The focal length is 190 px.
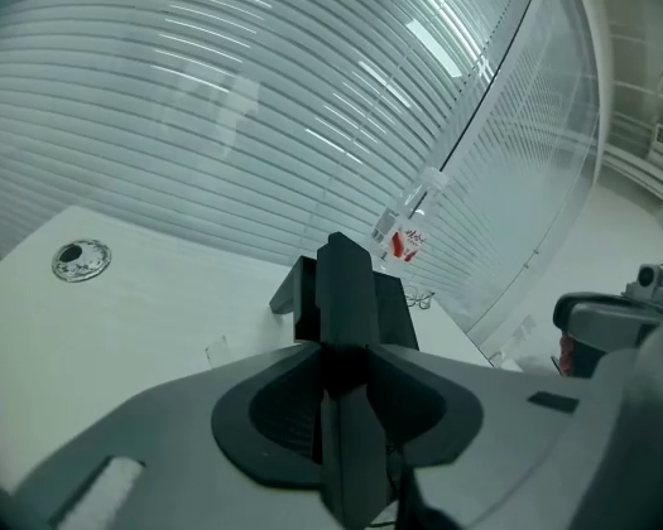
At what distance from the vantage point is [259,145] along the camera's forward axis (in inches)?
8.47

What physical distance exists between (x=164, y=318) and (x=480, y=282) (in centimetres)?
95.2

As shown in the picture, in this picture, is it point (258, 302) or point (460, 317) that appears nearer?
point (258, 302)

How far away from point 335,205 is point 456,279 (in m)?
0.535

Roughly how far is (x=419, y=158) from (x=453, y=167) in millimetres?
64

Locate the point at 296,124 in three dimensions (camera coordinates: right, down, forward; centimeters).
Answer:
(-4.8, -18.5, 21.3)

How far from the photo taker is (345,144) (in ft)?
0.820

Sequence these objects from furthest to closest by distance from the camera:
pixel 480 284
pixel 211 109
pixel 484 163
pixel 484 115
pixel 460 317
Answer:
1. pixel 460 317
2. pixel 480 284
3. pixel 484 163
4. pixel 484 115
5. pixel 211 109

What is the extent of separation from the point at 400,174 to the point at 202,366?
0.388 meters

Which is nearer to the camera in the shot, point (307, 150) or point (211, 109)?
point (211, 109)

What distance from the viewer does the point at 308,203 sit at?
0.290m

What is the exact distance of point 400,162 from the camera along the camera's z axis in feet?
0.965

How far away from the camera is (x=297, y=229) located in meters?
0.309

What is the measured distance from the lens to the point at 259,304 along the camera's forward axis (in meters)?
0.236

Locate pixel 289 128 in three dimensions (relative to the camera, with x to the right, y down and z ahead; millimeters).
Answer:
(-56, -180, 214)

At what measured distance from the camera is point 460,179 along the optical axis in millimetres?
349

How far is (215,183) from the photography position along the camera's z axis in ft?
0.732
